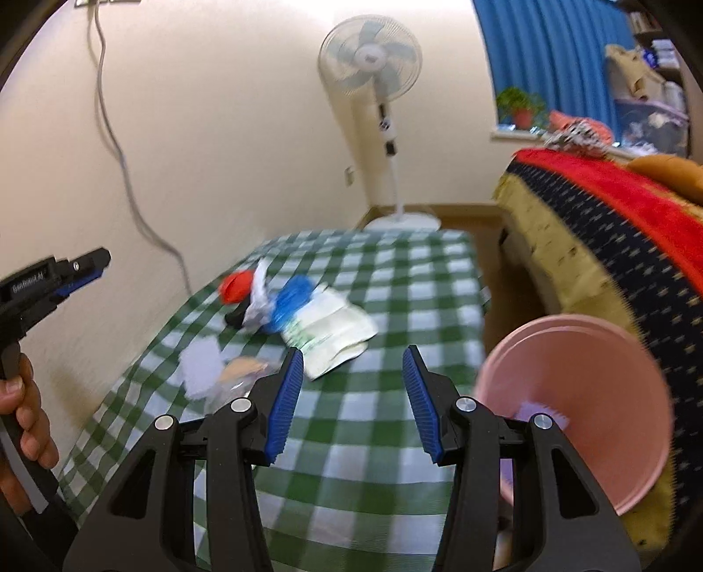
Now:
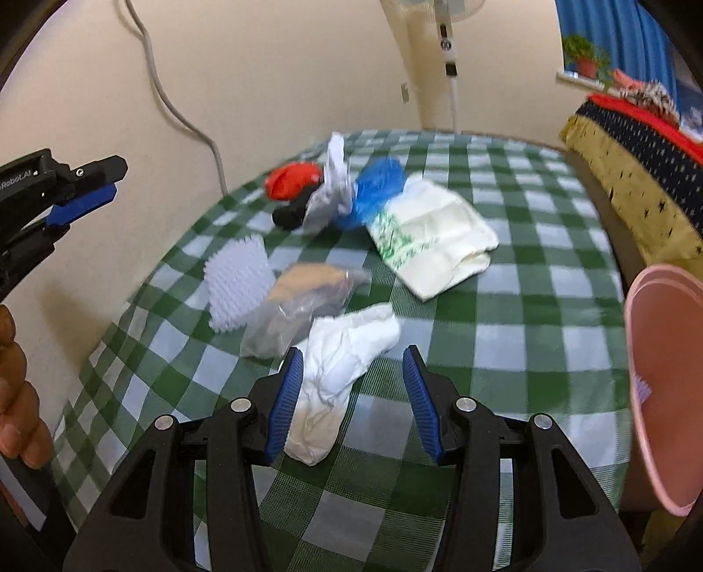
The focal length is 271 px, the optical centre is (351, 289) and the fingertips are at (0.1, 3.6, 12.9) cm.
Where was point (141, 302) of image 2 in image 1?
[135, 377]
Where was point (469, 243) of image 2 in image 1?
[350, 337]
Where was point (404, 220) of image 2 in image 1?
[307, 324]
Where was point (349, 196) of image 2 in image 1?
[268, 311]
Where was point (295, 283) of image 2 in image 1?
[235, 370]
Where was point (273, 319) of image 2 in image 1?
[222, 393]
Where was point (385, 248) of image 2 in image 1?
[294, 345]
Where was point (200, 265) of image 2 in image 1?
[175, 354]
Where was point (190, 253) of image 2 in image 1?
[167, 344]
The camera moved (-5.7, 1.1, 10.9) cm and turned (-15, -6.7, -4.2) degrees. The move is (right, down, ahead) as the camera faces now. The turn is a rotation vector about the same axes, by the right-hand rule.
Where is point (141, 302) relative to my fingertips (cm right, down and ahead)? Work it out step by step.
Match in image 1: (135, 377)
Lens distortion: too large to triangulate
Estimated depth ~ 21.3 cm
Right of the camera ~ -21.2 cm
Down from the camera ~ 1.3 cm
From the fingertips = (right, down, depth) - fingertips = (-21.2, 1.3, 21.3) - (0.1, 3.6, 12.9) = (-21.3, -2.3, 8.4) cm
Would closing now pinch that exact spot? no
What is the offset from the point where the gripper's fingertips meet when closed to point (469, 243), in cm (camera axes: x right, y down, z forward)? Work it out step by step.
Match in image 1: (350, 337)
Lens distortion: too large to triangulate
Estimated depth ~ 19.0 cm
Right of the camera ~ 9.0 cm
Down from the camera ~ -3.5 cm
From the fingertips = (right, down, depth) - fingertips = (9.0, -3.5, 19.0) - (0.1, 3.6, 12.9) = (8.9, -7.1, 6.1) cm
Would closing now pinch that exact spot? no
